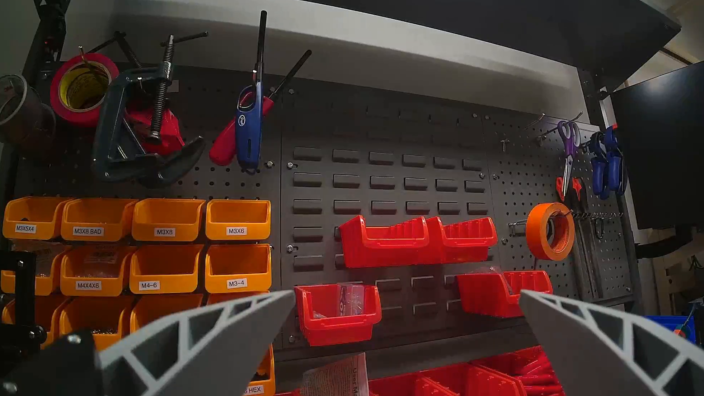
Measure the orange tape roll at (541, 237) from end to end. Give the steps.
True size: about 11.3 cm
Opposite edges: (550, 203), (550, 260)
Size in pixels = 260 - 203 = 57 px
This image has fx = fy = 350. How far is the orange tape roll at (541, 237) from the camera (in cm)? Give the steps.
Depth = focal length * true size / size in pixels = 350 * 11.3 / 57 = 69.4 cm
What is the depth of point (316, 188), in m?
0.64
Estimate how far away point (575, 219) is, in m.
0.87
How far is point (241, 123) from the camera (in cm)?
50.3
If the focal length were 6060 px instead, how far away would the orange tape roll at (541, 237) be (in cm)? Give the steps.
Depth = focal length * true size / size in pixels = 6060 * 11.3 / 57 = 1201.4 cm
